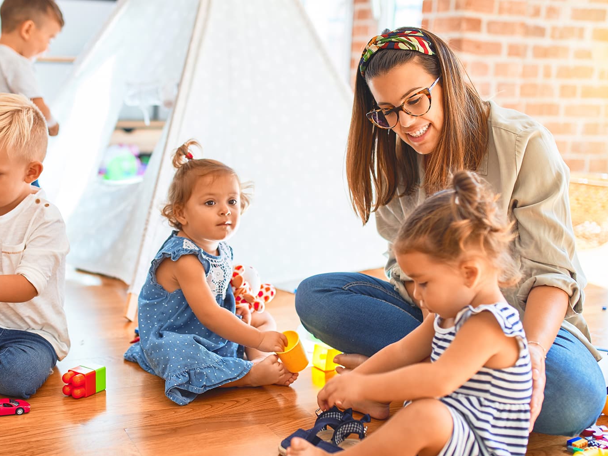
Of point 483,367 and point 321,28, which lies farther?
point 321,28

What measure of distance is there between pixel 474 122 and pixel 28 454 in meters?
0.96

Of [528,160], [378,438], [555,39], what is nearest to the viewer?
[378,438]

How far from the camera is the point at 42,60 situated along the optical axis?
4679 mm

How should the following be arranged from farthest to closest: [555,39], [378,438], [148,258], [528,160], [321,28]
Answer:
1. [321,28]
2. [555,39]
3. [148,258]
4. [528,160]
5. [378,438]

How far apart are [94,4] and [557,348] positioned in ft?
14.6

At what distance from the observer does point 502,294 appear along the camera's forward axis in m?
1.27

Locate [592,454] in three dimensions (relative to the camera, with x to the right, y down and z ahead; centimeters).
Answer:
(44, 35, 116)

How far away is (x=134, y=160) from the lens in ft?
11.4

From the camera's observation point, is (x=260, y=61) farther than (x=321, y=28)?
No

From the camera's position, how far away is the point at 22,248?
1.43 metres

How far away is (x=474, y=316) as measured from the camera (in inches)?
40.1

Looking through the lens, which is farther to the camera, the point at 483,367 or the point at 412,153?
the point at 412,153

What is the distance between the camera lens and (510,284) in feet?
3.55

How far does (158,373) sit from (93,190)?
1.24 m

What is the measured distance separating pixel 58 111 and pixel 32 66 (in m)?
0.34

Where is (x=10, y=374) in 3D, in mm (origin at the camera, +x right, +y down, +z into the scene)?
(-562, 280, 1359)

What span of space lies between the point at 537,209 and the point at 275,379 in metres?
0.61

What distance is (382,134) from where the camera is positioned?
144 centimetres

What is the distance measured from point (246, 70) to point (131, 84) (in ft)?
1.45

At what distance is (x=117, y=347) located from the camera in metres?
1.69

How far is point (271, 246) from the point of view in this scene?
2335mm

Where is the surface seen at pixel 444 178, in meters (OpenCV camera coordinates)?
(0.25, -0.09, 1.30)
